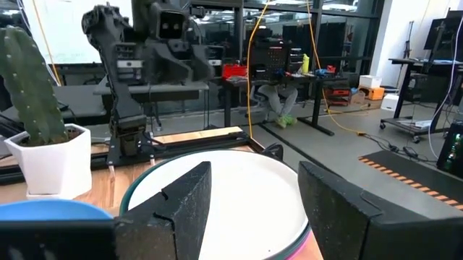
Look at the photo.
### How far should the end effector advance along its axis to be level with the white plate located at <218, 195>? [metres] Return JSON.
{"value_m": 0.150}

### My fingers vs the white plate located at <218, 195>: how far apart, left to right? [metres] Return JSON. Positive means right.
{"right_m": -0.034}

